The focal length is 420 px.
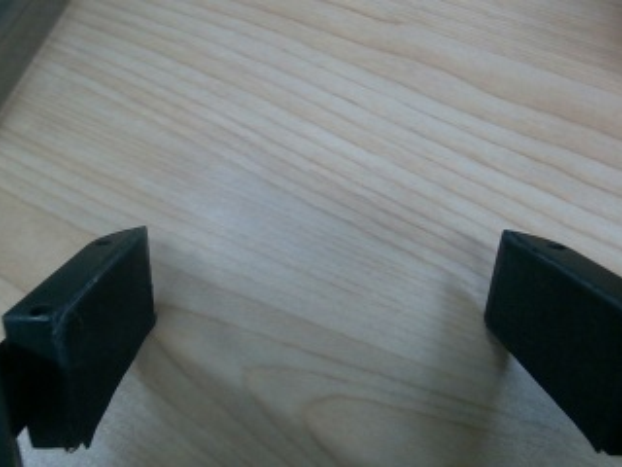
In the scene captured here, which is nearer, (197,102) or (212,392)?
(212,392)

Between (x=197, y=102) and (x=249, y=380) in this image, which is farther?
(x=197, y=102)

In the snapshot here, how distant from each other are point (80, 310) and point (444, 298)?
0.08m

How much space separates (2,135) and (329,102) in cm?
10.0

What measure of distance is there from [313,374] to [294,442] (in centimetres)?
1.5

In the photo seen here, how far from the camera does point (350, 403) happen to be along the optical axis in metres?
0.09

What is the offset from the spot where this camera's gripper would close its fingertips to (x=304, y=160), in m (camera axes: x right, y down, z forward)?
(-0.002, -0.027, 0.010)

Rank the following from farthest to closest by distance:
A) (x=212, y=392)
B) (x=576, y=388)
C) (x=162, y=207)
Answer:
1. (x=162, y=207)
2. (x=212, y=392)
3. (x=576, y=388)

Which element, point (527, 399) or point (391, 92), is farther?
point (391, 92)

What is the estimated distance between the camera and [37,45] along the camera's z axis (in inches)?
5.42

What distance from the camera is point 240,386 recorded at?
0.305 ft

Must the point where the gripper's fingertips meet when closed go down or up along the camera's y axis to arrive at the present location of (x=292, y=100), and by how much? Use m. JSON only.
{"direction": "up", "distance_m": 0.048}

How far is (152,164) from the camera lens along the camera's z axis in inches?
4.67

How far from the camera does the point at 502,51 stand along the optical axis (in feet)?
0.49

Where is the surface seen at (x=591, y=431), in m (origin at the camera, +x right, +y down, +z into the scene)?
(0.043, 0.030, 0.068)

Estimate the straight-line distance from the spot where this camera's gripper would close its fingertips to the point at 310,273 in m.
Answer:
0.007

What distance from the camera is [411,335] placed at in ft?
0.33

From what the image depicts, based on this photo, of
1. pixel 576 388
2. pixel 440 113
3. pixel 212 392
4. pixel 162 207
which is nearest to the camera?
pixel 576 388

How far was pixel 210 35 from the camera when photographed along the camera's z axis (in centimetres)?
14.5

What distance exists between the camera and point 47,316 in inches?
2.17

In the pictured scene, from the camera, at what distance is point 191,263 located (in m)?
0.11

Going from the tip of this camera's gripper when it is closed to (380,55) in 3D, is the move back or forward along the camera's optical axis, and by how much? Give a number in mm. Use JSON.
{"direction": "forward", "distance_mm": 32}

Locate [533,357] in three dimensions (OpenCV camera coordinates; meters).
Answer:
(0.040, 0.022, 0.080)

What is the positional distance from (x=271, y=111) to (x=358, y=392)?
0.276 feet

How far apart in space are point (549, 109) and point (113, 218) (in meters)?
0.14

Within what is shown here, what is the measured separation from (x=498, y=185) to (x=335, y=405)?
7.6cm

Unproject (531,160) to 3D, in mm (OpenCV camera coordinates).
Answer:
(64, -21, 128)
